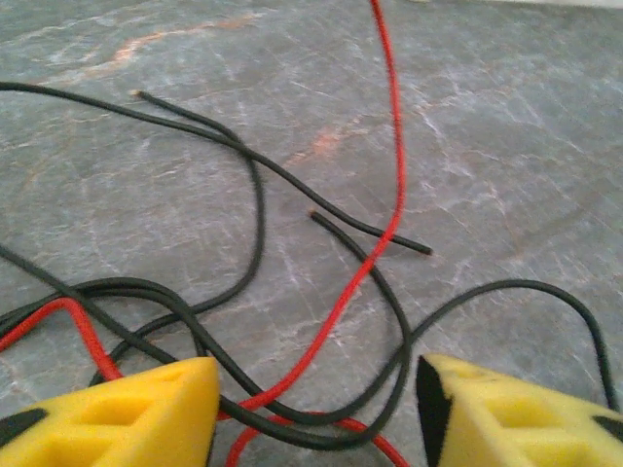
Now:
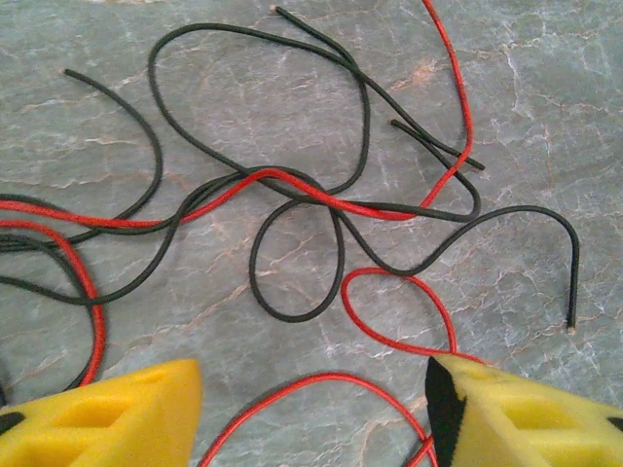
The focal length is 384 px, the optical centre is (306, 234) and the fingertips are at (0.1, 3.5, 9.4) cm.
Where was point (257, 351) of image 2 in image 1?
out of view
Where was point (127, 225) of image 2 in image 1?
out of view
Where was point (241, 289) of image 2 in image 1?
out of view
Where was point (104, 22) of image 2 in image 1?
out of view
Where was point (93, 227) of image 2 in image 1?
out of view
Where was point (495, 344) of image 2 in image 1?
out of view
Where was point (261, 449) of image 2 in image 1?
out of view
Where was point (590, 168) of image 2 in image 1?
[559, 224]
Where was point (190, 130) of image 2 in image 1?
[2, 244]
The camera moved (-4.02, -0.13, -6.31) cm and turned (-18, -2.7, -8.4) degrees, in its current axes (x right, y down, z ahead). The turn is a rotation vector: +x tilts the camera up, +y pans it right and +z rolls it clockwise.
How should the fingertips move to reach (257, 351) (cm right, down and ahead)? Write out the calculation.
Same point in image 1: out of view, so can't triangulate
Estimated depth ≈ 18.2 cm
Right of the camera = (x − centre x) × depth / focal length = (257 − 306) × 18.2 / 384 = -2.3 cm
Down from the camera = (y − centre y) × depth / focal length = (351 − 234) × 18.2 / 384 = 5.5 cm
From the fingertips = (right, down, depth) − fingertips = (-2.3, 5.5, 18.2) − (0.1, 3.5, 9.4) = (-2.4, 2.0, 8.8) cm
Between the fingers? no
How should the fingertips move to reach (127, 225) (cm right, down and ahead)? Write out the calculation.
Same point in image 1: out of view, so can't triangulate
Estimated depth ≈ 17.6 cm
Right of the camera = (x − centre x) × depth / focal length = (127 − 306) × 17.6 / 384 = -8.2 cm
Down from the camera = (y − centre y) × depth / focal length = (225 − 234) × 17.6 / 384 = -0.4 cm
From the fingertips = (right, down, depth) − fingertips = (-8.2, -0.4, 17.6) − (0.1, 3.5, 9.4) = (-8.3, -3.9, 8.2) cm
Between the fingers? no
